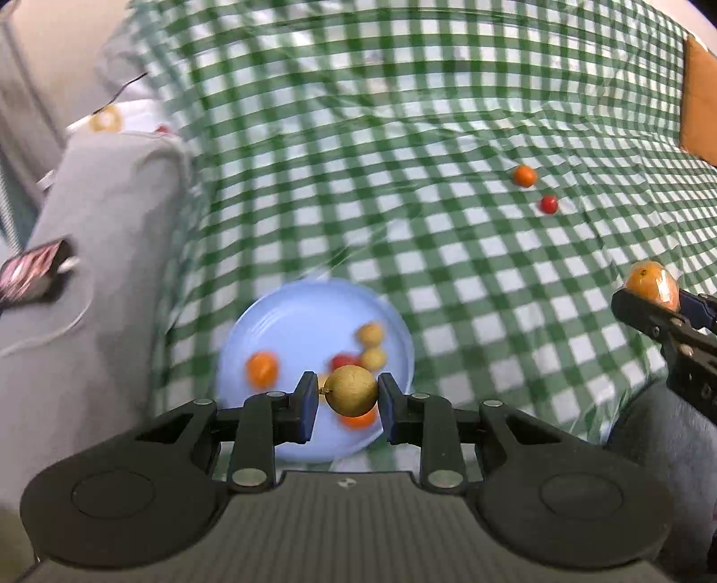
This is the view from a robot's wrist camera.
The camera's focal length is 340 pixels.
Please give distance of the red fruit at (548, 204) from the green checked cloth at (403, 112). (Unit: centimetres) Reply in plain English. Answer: Measured in 3D, the distance from the red fruit at (548, 204) to the green checked cloth at (403, 112) is 31.0 centimetres.
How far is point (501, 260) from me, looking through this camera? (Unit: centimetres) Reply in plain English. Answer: In camera coordinates, point (501, 260) has a depth of 40.3 centimetres.
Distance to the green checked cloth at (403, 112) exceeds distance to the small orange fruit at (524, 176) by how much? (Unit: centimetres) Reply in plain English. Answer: Behind the small orange fruit at (524, 176), at a greater camera distance, sits the green checked cloth at (403, 112), by 9.1 centimetres.
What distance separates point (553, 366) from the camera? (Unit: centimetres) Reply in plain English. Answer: Measured from the camera, point (553, 366) is 31.6 centimetres away.
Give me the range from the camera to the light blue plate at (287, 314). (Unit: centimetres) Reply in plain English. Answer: In this image, the depth of the light blue plate at (287, 314) is roughly 37.1 centimetres.
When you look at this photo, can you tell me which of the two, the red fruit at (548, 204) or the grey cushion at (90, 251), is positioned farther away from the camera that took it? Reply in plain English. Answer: Of the red fruit at (548, 204) and the grey cushion at (90, 251), the one with the larger depth is the red fruit.
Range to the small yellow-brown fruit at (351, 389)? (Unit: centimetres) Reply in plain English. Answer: In camera coordinates, the small yellow-brown fruit at (351, 389) has a depth of 13.5 centimetres.
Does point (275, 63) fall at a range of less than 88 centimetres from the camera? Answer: Yes.
